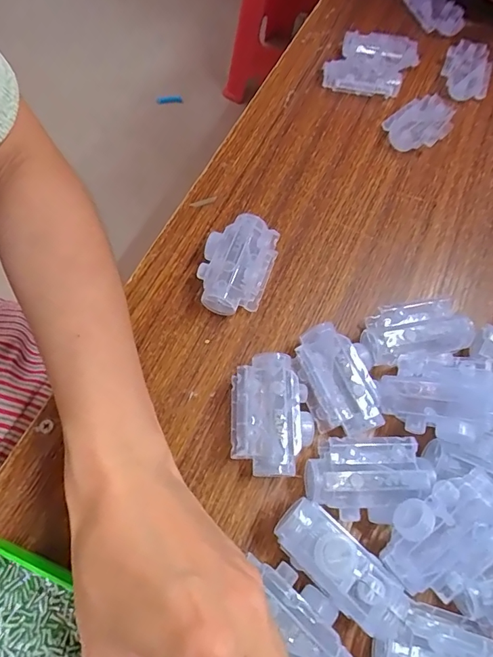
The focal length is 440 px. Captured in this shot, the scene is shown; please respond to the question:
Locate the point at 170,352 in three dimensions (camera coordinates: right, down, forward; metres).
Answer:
(-0.050, 0.016, 0.285)

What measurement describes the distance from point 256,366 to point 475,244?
20.0 cm

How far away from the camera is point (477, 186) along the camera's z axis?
0.35 meters

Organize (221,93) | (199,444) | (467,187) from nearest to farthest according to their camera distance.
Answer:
1. (199,444)
2. (467,187)
3. (221,93)

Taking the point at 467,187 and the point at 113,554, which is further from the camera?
the point at 467,187

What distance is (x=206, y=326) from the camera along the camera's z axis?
0.29 metres

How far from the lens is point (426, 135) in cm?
36.6

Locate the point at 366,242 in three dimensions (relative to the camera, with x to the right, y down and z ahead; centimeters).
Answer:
(9.0, -6.5, 33.1)

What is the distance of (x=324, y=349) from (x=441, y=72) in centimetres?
30.4

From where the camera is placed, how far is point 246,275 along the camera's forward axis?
28.1cm

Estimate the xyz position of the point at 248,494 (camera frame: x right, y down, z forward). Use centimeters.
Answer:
(0.1, 9.7, 25.7)

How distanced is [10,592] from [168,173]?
166.7cm

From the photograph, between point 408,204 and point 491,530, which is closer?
point 491,530

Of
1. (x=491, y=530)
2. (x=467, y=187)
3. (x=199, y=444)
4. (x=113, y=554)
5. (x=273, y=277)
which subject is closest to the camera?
(x=113, y=554)

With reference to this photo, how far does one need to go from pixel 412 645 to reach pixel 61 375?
0.22 meters

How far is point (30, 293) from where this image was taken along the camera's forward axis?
0.25 m

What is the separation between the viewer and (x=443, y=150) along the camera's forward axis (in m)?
0.37

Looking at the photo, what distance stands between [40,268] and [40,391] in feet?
0.50

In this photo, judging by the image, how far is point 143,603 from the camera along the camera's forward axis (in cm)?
15.9

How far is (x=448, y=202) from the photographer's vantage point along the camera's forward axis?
0.35 m

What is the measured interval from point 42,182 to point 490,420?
299 mm

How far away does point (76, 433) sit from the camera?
19.8cm

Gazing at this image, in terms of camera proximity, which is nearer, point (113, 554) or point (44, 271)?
point (113, 554)
